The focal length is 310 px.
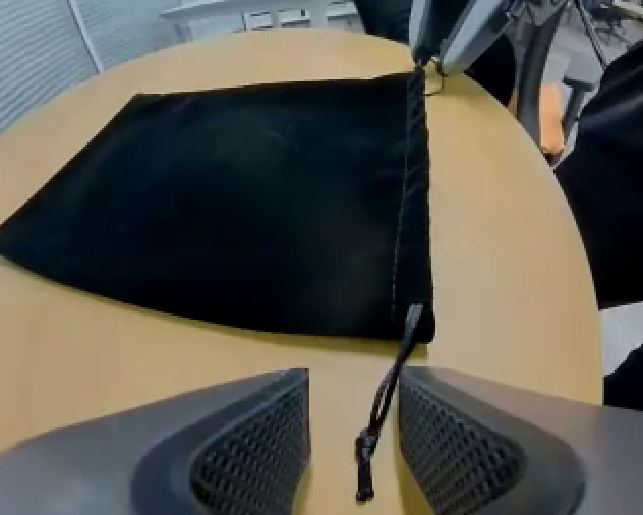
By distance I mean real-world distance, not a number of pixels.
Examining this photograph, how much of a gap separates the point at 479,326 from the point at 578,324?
47mm

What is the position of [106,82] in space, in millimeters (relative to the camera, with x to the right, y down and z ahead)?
(-426, -326, 479)

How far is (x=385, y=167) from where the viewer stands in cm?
18.6

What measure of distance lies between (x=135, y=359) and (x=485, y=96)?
321 mm

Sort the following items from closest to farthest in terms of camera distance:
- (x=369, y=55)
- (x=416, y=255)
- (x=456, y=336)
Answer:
(x=456, y=336), (x=416, y=255), (x=369, y=55)

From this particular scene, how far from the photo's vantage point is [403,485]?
9.1 cm

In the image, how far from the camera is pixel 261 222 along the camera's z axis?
173 millimetres

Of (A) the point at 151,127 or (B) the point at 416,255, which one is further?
(A) the point at 151,127

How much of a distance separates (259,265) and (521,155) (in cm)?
18.5

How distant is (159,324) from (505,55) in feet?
2.150

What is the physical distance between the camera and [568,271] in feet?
0.404

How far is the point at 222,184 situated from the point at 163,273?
7.3 centimetres

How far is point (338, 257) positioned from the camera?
0.151 m

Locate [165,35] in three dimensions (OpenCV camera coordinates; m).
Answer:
(-0.903, -1.212, 1.377)

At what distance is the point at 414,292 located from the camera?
0.132m

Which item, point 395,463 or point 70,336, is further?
point 70,336

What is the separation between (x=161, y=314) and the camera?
0.146 m

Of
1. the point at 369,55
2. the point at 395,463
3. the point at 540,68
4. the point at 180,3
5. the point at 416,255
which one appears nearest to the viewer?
the point at 395,463

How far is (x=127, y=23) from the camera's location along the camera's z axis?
3.409 ft

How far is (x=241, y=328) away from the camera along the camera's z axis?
13.6cm

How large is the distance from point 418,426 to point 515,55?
0.621 metres

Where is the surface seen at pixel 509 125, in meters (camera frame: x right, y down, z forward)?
(0.148, -0.102, 0.202)
